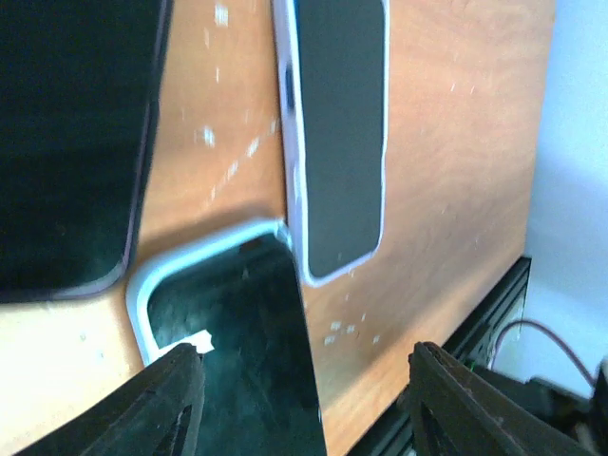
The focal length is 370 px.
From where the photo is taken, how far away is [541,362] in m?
0.659

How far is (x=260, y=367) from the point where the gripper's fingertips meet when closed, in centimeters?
8.5

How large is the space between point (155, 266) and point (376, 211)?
0.139m

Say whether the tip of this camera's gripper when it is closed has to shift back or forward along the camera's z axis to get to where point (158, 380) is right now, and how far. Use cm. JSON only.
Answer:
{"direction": "back", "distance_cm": 2.4}

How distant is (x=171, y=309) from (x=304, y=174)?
8.3 centimetres

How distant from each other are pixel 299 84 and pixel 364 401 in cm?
23.8

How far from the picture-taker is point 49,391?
0.122 metres

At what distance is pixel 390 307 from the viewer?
29.1cm

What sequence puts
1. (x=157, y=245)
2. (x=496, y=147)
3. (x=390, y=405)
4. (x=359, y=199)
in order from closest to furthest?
(x=157, y=245) < (x=359, y=199) < (x=390, y=405) < (x=496, y=147)

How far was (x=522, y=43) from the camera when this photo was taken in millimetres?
414

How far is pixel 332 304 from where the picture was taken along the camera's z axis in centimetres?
23.2

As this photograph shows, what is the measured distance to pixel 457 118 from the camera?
0.319m

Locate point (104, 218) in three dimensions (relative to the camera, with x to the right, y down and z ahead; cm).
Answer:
(-6.0, -0.3, 11.3)

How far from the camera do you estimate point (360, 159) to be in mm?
205

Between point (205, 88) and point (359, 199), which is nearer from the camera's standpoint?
point (205, 88)

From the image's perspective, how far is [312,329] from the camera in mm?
221

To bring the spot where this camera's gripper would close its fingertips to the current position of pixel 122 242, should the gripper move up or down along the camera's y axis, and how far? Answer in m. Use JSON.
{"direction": "up", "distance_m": 0.031}

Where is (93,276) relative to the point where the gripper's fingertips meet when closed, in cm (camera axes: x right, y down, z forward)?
(-6.5, -2.0, 1.8)

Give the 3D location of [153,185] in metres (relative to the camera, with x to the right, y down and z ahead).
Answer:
(-0.054, -0.016, 0.135)

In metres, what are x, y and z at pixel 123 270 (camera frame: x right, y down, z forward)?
(-0.058, 0.013, 0.120)

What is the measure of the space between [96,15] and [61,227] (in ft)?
0.198

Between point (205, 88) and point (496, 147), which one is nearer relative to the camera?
point (205, 88)

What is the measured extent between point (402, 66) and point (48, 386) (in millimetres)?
249

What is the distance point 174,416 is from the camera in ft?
0.265

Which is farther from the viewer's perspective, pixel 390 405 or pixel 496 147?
pixel 496 147

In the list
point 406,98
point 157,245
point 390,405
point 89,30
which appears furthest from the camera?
point 390,405

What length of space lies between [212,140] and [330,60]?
0.070 m
